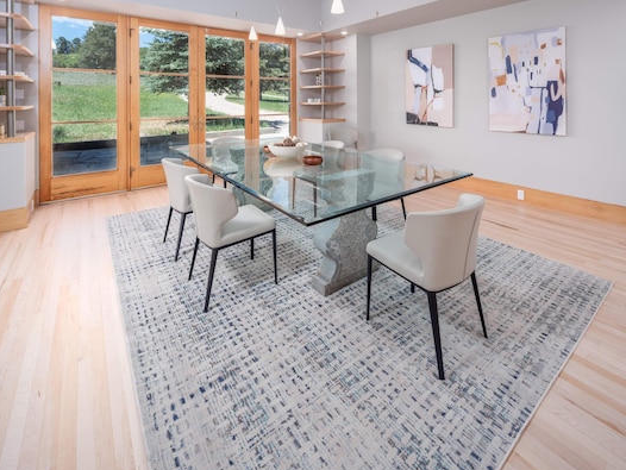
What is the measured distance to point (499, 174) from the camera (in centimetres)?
489

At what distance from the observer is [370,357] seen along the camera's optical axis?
6.32 ft

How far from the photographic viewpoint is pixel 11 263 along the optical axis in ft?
9.99

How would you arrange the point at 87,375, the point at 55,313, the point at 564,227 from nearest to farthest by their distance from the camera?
the point at 87,375, the point at 55,313, the point at 564,227

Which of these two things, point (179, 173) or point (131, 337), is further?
point (179, 173)

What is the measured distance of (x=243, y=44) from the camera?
601 centimetres

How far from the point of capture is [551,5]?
3.99 m

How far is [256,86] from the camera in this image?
6.28 meters

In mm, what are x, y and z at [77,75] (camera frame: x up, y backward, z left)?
(2011, -4755, 2950)

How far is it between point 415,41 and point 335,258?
4.51 metres

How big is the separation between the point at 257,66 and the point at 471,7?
335cm

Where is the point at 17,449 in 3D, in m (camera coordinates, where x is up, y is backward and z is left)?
(-0.78, -1.44, 1.07)

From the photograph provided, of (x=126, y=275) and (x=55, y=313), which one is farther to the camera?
(x=126, y=275)

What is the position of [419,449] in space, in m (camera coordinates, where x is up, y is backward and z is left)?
(-0.78, -1.42, -0.39)

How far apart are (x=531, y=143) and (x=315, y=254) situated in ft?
10.4

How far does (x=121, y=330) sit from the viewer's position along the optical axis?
7.20 feet

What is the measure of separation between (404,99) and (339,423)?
5439 mm

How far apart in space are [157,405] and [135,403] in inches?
4.1

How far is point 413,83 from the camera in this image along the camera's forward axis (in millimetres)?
5683

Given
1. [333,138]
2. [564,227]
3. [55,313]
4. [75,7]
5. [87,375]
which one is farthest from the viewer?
[333,138]

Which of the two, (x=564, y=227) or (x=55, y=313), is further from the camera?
(x=564, y=227)

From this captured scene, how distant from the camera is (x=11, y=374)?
1.83m

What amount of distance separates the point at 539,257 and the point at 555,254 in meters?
0.20
